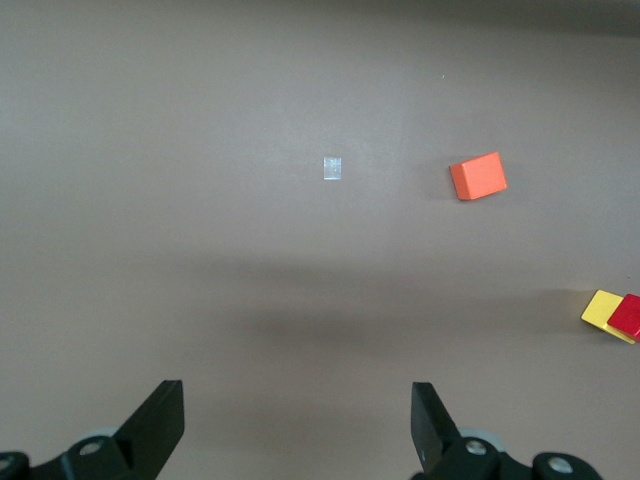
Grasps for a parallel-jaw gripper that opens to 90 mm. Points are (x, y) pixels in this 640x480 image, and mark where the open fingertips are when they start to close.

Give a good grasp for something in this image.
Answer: [[464, 145], [484, 207]]

